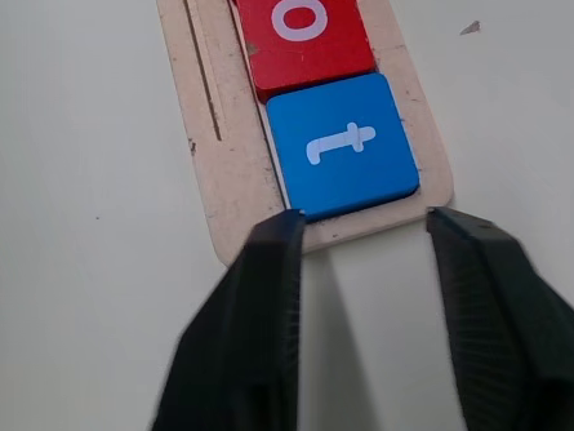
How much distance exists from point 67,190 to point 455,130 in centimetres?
9.6

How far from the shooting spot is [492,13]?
129 millimetres

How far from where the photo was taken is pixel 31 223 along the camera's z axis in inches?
4.92

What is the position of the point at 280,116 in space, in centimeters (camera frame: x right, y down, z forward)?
(-0.1, -2.3, 11.9)

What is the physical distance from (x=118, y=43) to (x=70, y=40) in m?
0.013

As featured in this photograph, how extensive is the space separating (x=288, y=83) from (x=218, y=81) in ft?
0.059

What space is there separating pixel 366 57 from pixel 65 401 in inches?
4.12

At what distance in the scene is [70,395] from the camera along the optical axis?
11.8 cm

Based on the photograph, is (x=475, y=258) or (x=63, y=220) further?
(x=63, y=220)

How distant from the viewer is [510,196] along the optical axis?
12.1cm

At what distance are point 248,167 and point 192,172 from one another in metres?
0.014

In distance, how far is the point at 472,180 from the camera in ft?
0.399

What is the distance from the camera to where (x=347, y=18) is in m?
0.122

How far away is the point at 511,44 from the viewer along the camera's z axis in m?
0.128

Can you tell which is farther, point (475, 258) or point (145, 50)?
point (145, 50)

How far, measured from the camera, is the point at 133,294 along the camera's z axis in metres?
0.121

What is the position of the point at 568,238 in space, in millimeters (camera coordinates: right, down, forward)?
(68, 5, 119)

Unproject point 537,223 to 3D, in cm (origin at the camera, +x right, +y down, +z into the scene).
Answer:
(6.0, 0.2, 11.9)

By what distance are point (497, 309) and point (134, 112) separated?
98 mm

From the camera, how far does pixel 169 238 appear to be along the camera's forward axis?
0.401 feet
